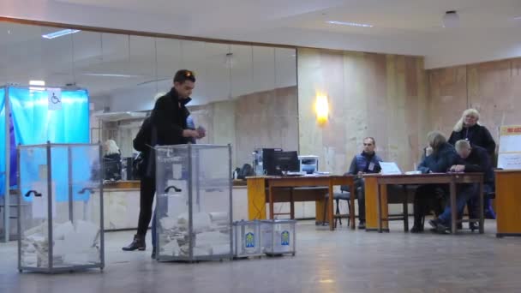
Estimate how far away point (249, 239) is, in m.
7.32
